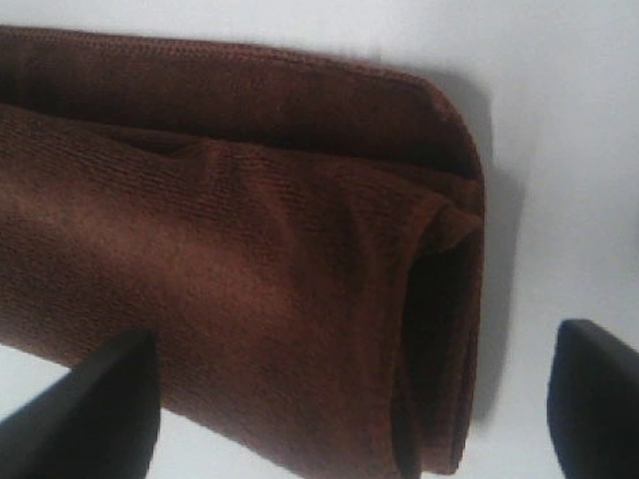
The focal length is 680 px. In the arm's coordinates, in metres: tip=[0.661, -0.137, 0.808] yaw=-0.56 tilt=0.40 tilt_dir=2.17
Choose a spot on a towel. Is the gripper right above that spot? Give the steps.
Towel: pixel (272, 208)
Where the gripper would land: (424, 282)
Offset right in the image ≈ -0.035 m
Offset up in the image ≈ 0.018 m
Image right, in the arm's axes = (cos(yaw), sin(yaw)) = (cos(-0.56), sin(-0.56)) = (0.847, -0.531)
Image up, in the arm's axes = (-sin(yaw), cos(yaw)) = (0.531, 0.847)
Move = offset right × image right + offset up × image up = -0.035 × (0.847, -0.531) + 0.018 × (0.531, 0.847) = (-0.020, 0.034) m
Goal = tip + move = (0.661, -0.137) + (-0.020, 0.034) = (0.641, -0.103) m
Distance to move = √((-0.020)² + 0.034²) = 0.039 m
Lined up (within 0.02 m)? 0.039 ≥ 0.02, so no
